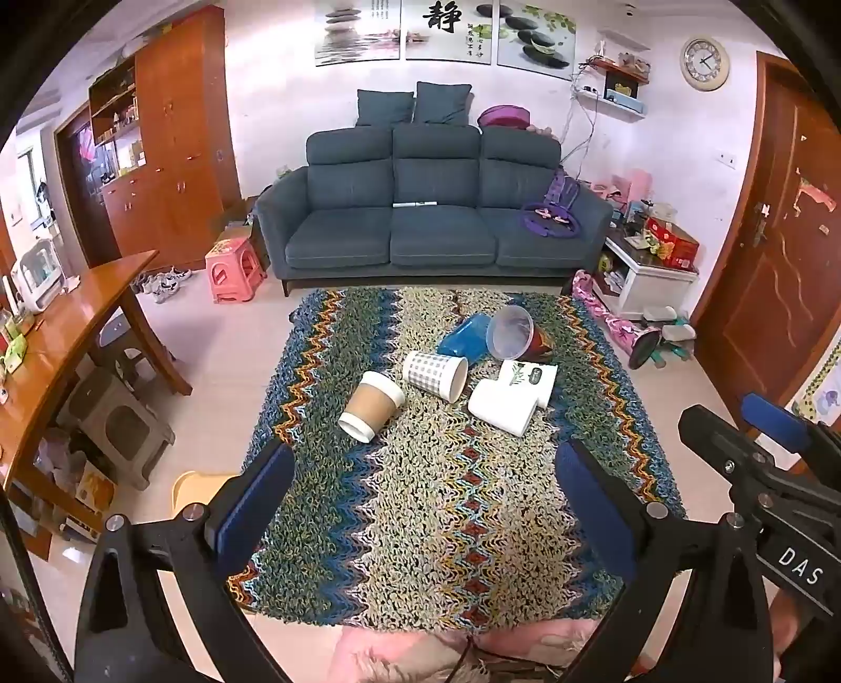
**Which object, the plain white cup at (503,406) or the zigzag woven cloth at (445,523), has more distance to the camera?**
My answer is the plain white cup.

**Teleop here, how wide is the plain white cup at (503,406) so I can set the jaws? [millimetres]**
About 62 mm, judging by the image.

**The zigzag woven cloth at (445,523) to the brown paper cup at (378,397), how far? [millimetres]**
Best guess: 193 mm.

